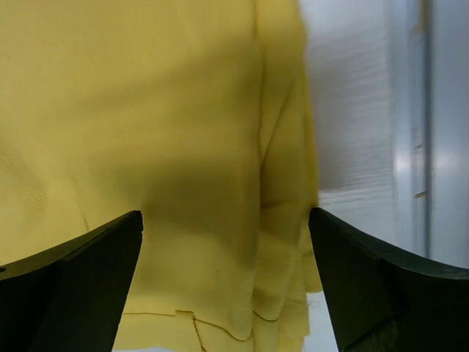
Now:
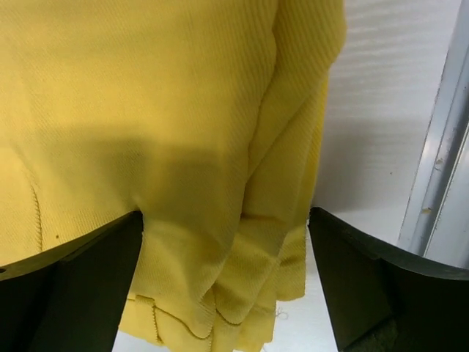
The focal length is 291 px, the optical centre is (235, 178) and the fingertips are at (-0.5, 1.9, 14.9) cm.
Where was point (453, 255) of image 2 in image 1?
[456, 234]
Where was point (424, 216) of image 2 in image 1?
[420, 200]
